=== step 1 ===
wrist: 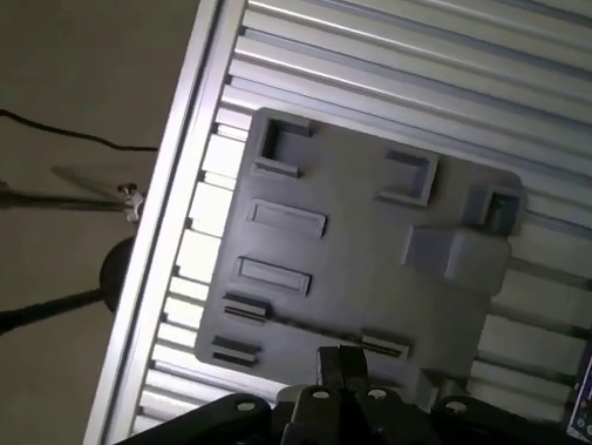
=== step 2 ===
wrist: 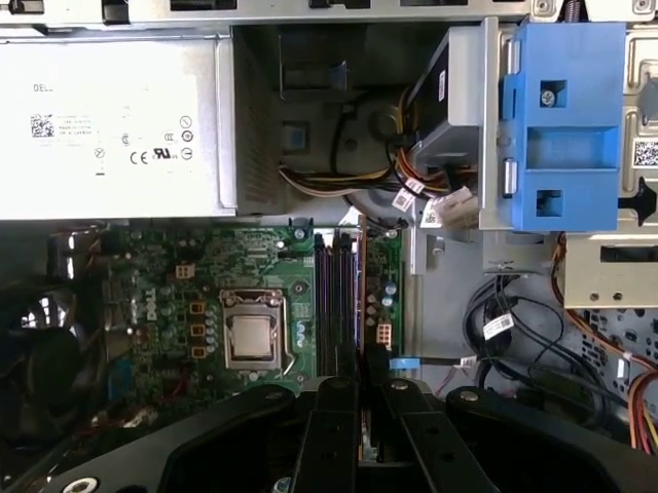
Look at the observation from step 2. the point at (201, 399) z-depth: 33.8 centimetres.
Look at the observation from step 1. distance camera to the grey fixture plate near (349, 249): 36.1 centimetres.
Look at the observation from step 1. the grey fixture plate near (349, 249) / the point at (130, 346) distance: 19.6 centimetres.
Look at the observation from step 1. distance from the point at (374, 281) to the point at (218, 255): 12.3 centimetres.
